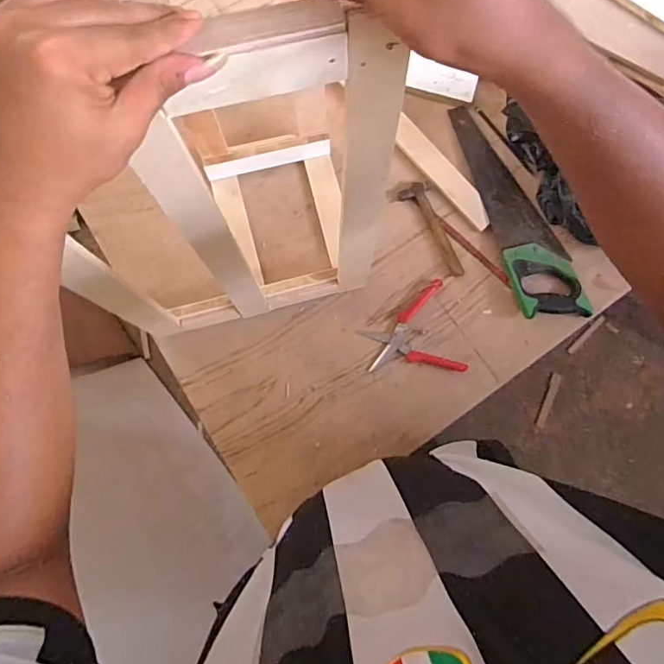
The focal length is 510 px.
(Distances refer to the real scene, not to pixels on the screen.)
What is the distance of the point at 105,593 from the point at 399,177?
1.147 metres

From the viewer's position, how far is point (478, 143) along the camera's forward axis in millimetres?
915

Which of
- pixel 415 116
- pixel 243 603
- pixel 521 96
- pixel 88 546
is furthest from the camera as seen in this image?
pixel 88 546

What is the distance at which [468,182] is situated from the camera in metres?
0.888

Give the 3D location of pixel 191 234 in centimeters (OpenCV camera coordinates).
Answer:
(-13.7, -9.9, 50.4)

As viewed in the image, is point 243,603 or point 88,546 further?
point 88,546

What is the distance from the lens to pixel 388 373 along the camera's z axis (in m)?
0.850

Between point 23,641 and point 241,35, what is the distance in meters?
0.346

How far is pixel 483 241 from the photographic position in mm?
881

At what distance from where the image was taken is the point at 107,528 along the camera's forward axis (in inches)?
52.07

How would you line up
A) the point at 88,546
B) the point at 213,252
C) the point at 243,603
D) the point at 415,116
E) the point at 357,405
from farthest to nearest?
the point at 88,546 → the point at 415,116 → the point at 357,405 → the point at 213,252 → the point at 243,603

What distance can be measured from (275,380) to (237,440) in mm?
108

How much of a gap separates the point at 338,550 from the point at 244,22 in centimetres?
37.5

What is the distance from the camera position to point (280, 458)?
0.830m

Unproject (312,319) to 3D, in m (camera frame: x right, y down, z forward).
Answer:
(-0.031, -0.025, 0.872)

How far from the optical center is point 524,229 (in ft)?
2.867

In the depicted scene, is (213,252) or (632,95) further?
(213,252)

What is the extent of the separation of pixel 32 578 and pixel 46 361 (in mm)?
130

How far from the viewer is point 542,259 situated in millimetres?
852

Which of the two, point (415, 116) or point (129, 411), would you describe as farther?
point (129, 411)

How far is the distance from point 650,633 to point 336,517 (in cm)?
26.5

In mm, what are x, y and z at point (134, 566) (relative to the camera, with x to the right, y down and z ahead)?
(-471, 554, 1336)

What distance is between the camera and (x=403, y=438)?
82.5cm
